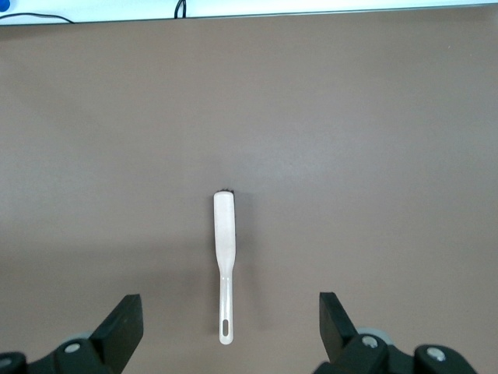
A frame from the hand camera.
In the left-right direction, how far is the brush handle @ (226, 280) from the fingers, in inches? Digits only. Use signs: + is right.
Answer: -1.3
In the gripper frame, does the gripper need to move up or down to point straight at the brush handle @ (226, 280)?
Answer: down
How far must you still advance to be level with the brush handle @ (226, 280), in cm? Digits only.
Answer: 39.4
